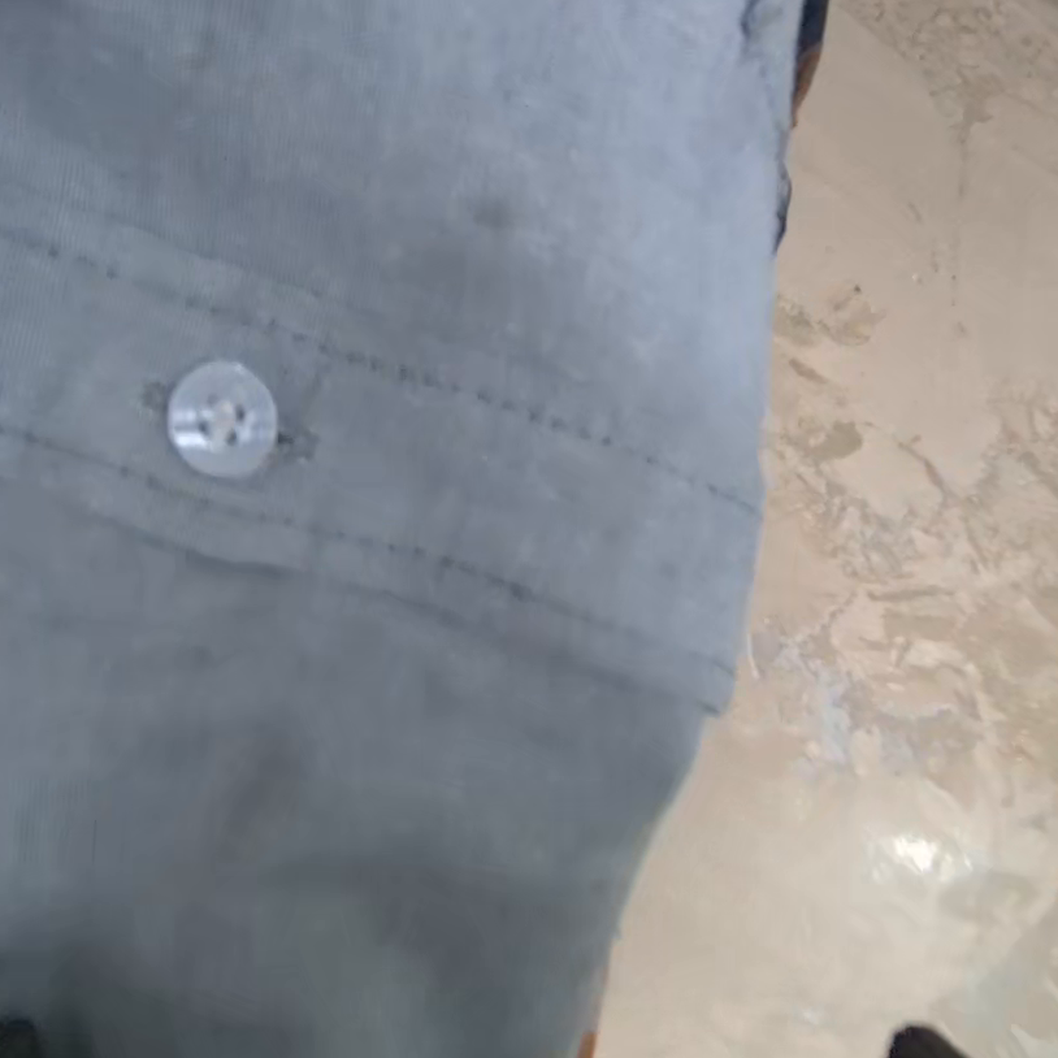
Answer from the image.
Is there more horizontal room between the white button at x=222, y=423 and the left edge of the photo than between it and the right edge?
no
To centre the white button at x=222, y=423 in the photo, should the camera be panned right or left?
left
